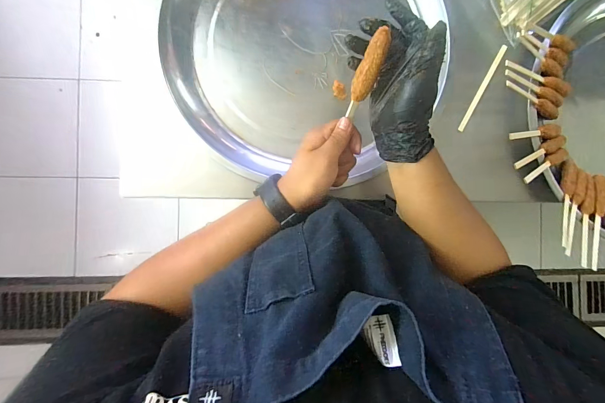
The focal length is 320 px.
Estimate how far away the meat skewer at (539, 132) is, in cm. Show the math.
Edge pixels: (508, 137), (561, 129)
True size ≈ 8.8 cm
Size in the image = √((561 - 508)² + (137 - 129)²) = 54 px
Distance from the camera = focal length · true size / size in the image = 320 · 8.8 / 54 = 52.1 cm
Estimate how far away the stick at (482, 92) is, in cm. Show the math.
Edge pixels: (506, 44), (459, 132)
True size ≈ 17.8 cm
Size in the image = √((506 - 459)² + (132 - 44)²) = 100 px
Distance from the camera = focal length · true size / size in the image = 320 · 17.8 / 100 = 57.0 cm
